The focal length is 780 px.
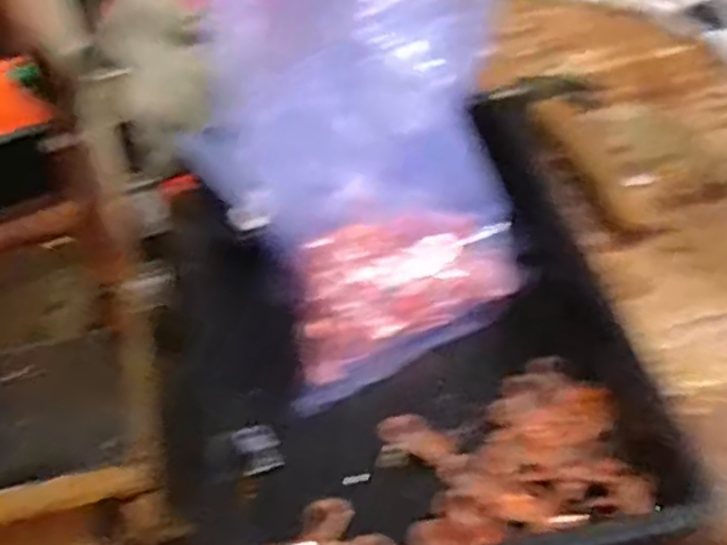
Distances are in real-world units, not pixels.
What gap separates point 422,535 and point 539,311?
0.19 metres

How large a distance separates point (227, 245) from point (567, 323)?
26.0 cm

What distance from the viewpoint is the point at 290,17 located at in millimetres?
511

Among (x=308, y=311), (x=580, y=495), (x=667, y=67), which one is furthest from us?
(x=667, y=67)

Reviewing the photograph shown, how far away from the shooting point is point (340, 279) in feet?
1.58

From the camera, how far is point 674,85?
71.8 cm

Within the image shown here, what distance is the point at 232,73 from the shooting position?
0.53 metres

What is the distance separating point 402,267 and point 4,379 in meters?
0.23

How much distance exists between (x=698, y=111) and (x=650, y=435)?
1.273 feet

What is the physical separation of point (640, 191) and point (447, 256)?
212mm

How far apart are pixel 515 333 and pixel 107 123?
29.5 cm

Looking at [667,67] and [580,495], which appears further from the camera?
[667,67]

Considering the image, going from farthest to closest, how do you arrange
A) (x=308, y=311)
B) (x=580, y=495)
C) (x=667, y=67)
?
(x=667, y=67), (x=308, y=311), (x=580, y=495)

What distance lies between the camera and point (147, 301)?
0.47m

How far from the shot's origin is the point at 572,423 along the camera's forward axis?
456mm

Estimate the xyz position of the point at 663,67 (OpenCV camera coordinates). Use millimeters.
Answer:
(292, -199, 736)

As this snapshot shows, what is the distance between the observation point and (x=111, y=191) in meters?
0.52

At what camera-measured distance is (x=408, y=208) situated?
0.53 meters

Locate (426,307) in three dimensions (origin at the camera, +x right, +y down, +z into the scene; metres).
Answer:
(0.041, 0.022, 0.494)

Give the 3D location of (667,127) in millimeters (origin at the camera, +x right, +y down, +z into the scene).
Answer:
(273, -130, 679)

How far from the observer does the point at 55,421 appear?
392 millimetres
